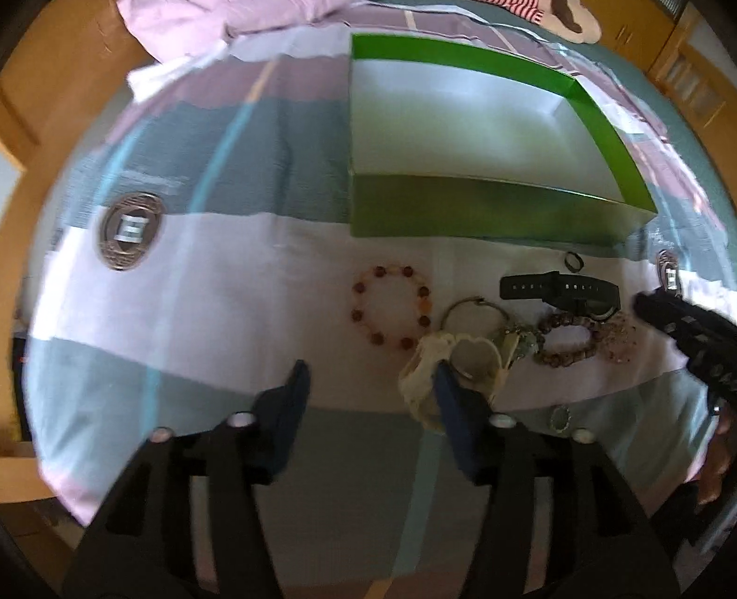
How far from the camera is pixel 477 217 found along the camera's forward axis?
0.181 meters

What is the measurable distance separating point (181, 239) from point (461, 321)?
0.232m

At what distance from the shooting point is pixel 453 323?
19.2cm

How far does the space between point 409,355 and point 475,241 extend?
0.335 ft

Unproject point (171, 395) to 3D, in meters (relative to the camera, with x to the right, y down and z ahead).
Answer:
(-0.146, 0.072, 0.168)

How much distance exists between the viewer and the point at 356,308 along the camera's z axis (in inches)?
7.56

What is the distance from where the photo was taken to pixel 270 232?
0.204 meters

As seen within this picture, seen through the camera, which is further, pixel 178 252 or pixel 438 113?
pixel 438 113

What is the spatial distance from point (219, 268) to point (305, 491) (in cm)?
17.0

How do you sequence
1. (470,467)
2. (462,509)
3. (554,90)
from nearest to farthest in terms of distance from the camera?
1. (470,467)
2. (462,509)
3. (554,90)

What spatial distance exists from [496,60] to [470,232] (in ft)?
0.716

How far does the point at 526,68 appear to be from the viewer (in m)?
0.210

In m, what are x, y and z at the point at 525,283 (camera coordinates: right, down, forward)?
(0.118, -0.011, 0.195)

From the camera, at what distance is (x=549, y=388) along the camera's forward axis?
180mm

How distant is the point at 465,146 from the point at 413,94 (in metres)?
0.094

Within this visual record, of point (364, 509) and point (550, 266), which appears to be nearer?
point (364, 509)

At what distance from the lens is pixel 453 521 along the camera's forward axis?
0.497ft

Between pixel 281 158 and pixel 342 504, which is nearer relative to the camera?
pixel 342 504

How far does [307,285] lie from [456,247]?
0.113 metres

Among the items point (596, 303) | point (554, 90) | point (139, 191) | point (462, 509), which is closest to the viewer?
point (462, 509)

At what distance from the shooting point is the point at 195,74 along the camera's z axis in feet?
0.806

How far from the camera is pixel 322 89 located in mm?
260

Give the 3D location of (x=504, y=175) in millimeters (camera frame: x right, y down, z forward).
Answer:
(127, -115, 230)
